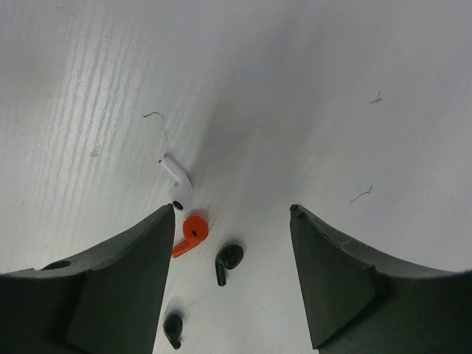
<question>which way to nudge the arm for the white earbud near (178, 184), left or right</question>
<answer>Left.</answer>
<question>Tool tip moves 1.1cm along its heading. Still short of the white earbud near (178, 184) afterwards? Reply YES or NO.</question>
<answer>YES.</answer>
